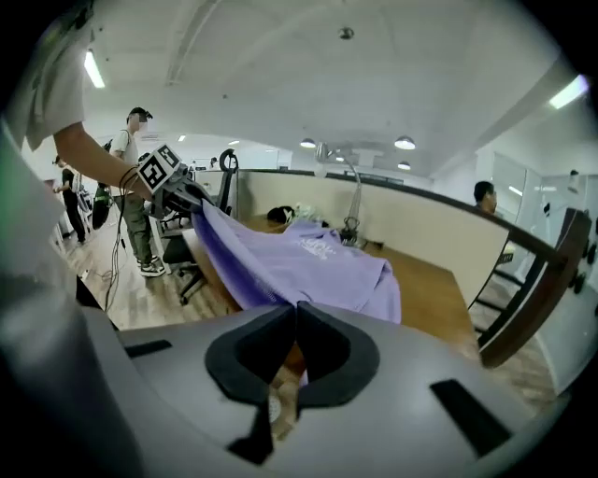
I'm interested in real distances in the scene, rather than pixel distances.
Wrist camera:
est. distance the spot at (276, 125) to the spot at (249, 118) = 98 cm
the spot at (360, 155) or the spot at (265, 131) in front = The spot at (265, 131)
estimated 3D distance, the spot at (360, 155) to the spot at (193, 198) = 649 cm
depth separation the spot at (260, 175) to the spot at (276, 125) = 308 cm
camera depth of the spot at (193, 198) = 28 cm
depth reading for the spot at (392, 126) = 298 cm
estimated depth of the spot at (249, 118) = 343 cm
